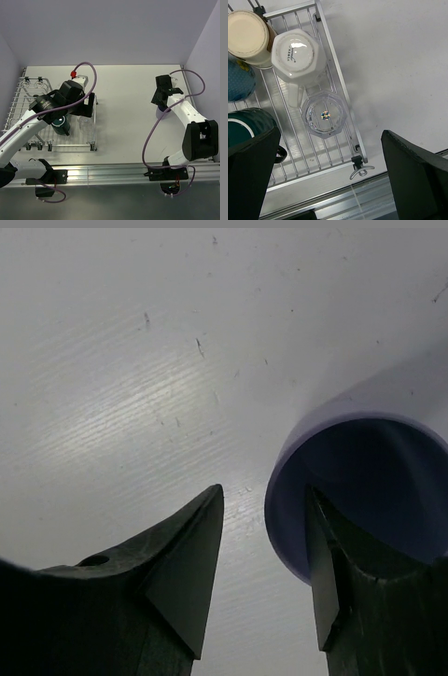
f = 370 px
The separation between the fingertips and the upright lavender cup at 380,474 measures 9 cm.
